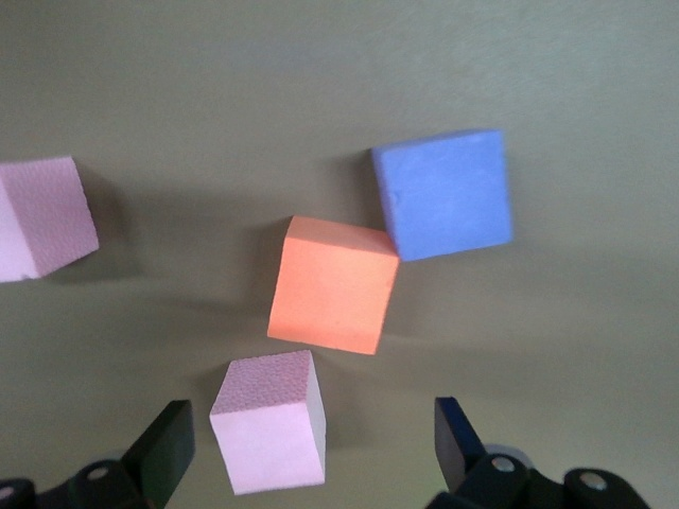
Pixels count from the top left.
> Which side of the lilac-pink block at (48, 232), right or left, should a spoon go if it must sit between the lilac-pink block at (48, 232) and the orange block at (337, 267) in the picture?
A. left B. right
B
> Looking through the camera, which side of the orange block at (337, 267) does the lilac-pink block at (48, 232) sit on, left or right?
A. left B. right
A
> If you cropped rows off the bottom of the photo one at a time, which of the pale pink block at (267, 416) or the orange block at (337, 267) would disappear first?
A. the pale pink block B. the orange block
A
